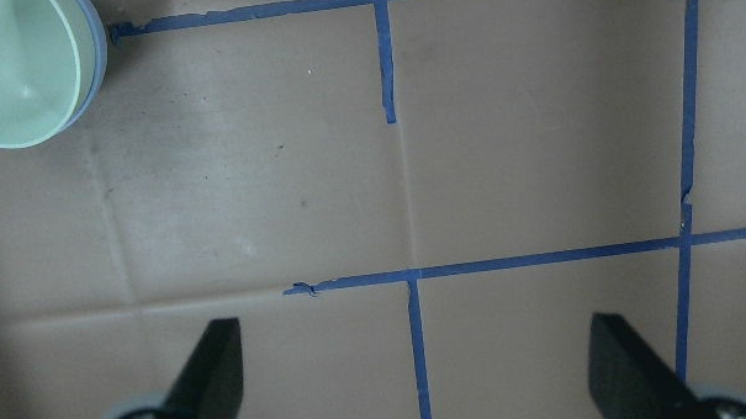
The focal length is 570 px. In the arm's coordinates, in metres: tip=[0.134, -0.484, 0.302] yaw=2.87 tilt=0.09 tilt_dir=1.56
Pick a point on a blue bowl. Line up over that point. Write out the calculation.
Blue bowl: pixel (94, 68)
Spot straight below the gripper: (378, 126)
Error right in the image ≈ -0.192 m
Error up in the image ≈ 0.057 m
Image right, in the arm's axes = (cos(yaw), sin(yaw)) = (cos(2.87), sin(2.87)) = (-0.963, 0.268)
Image up, in the arm's axes = (-sin(yaw), cos(yaw)) = (-0.268, -0.963)
Move = error right · image right + error up · image up = -0.192 · (-0.963, 0.268) + 0.057 · (-0.268, -0.963) = (0.170, -0.106) m
New position = tip + move = (0.134, -0.484) + (0.170, -0.106) = (0.304, -0.590) m
Length of the move = √(0.170² + (-0.106)²) = 0.200 m
Lined up already (within 0.02 m)? 0.200 ≥ 0.02, so no
